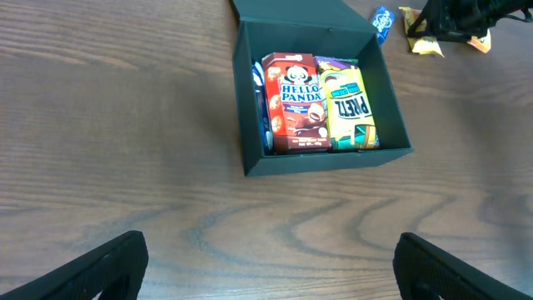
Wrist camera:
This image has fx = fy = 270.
Relative to the Hello Panda box at (295, 96), is the gripper on the right or the left in this photo? Answer: Left
Is the lid to the left or right of the gripper in the image? Answer: Right
In this photo, would you say the Hello Panda box at (295, 96) is down or up from the lid? Answer: Down
